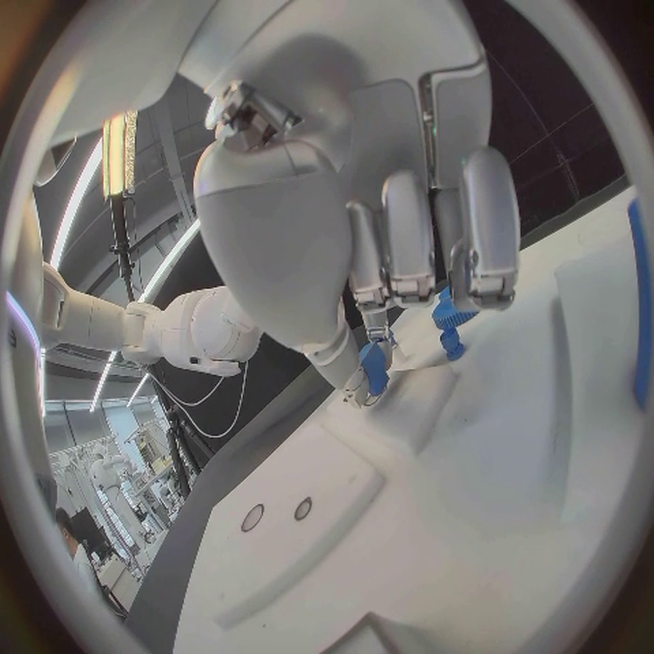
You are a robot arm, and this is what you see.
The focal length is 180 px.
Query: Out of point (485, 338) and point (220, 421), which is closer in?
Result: point (485, 338)
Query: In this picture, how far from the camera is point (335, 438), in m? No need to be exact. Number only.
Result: 0.13
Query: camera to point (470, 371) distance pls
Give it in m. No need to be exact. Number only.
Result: 0.09
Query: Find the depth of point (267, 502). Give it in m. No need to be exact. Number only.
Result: 0.11
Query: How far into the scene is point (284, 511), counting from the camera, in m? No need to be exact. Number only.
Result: 0.09
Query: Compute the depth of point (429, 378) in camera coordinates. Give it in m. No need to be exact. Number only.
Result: 0.11
